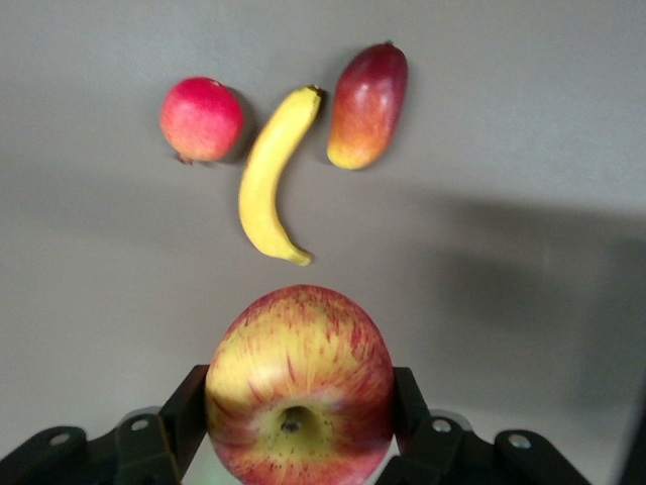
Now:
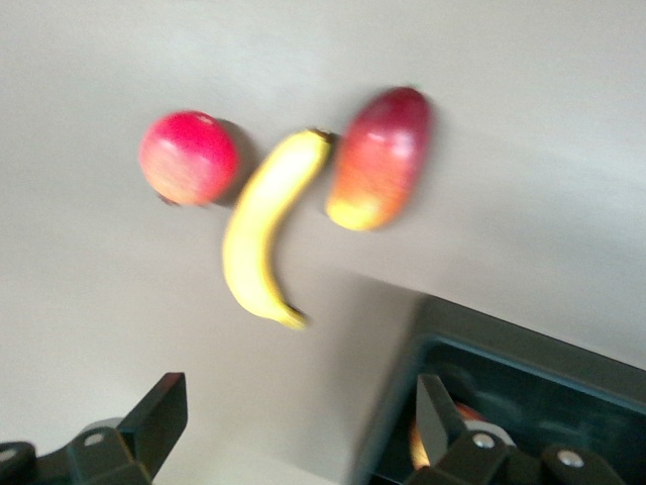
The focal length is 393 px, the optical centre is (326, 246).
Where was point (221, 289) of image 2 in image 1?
[233, 239]
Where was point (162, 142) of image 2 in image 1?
[182, 103]
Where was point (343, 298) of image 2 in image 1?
[342, 233]
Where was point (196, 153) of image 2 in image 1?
[211, 111]
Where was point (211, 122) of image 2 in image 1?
[220, 85]
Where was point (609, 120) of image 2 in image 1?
[541, 62]
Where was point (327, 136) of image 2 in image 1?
[320, 92]
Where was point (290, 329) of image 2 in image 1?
[297, 266]
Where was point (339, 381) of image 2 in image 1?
hidden
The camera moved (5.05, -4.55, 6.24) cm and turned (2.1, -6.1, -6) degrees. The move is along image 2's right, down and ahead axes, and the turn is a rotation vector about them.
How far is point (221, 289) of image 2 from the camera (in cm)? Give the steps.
Match in image 1: (233, 239)
Lens distortion: small
Without the rotation = (233, 239) rotated by (-2.1, 6.1, 6) degrees = (277, 246)
Parallax in x = 277 - 221 = 56 px
Pixels from centre = 277 - 326 = -49 px
Depth = (focal length * move right - pixels from centre * move ahead) / parallax = (393 * 5.05 - (-49) * 6.24) / 56 = (1984.65 - (-305.76)) / 56 = 2290.41 / 56 = 40.9 cm
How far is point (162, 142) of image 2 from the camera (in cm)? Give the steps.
Match in image 1: (182, 103)
Lens distortion: small
Without the rotation = (182, 103) rotated by (-2.1, 6.1, 6) degrees = (243, 112)
Parallax in x = 243 - 162 = 81 px
Pixels from centre = 243 - 326 = -83 px
Depth = (focal length * move right - pixels from centre * move ahead) / parallax = (393 * 5.05 - (-83) * 6.24) / 81 = (1984.65 - (-517.92)) / 81 = 2502.57 / 81 = 30.9 cm
